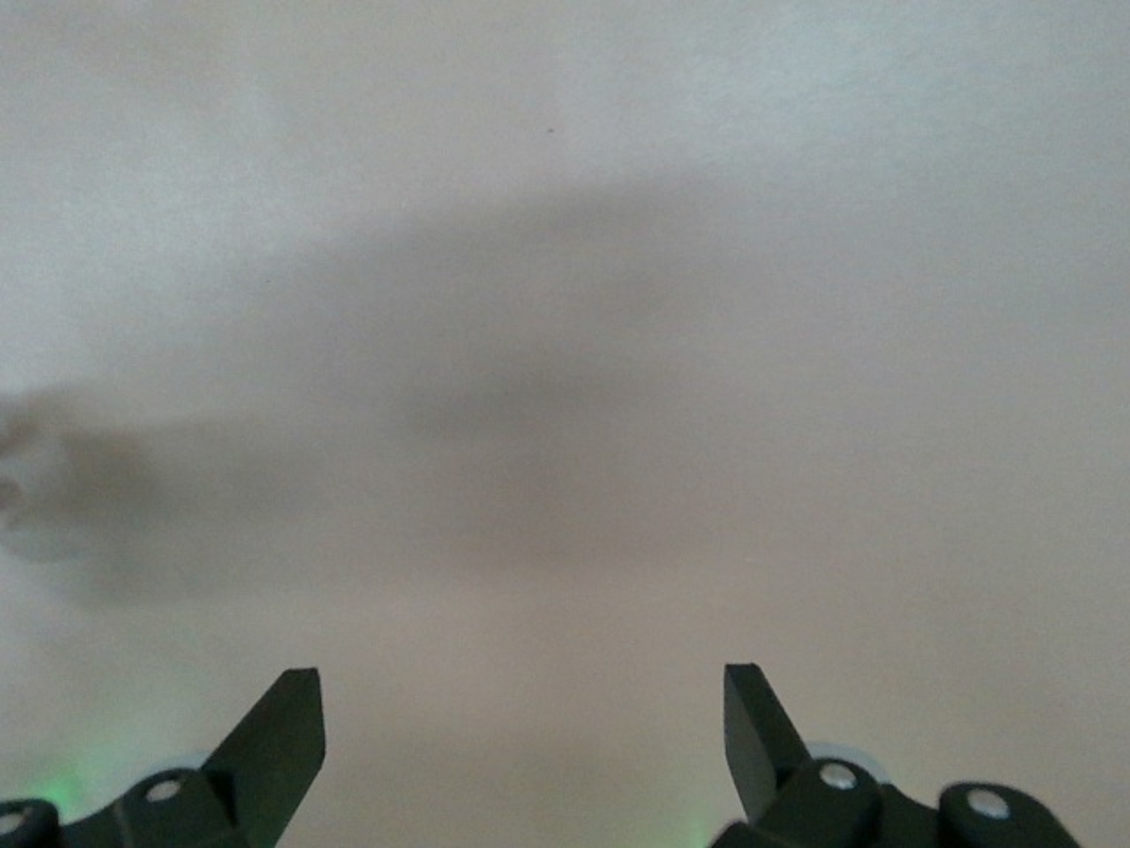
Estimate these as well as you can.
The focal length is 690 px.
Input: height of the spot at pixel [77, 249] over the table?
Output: Its height is 0.0 centimeters.
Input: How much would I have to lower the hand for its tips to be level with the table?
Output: I'd estimate 36.3 centimeters.
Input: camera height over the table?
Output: The camera is at 48.7 centimeters.
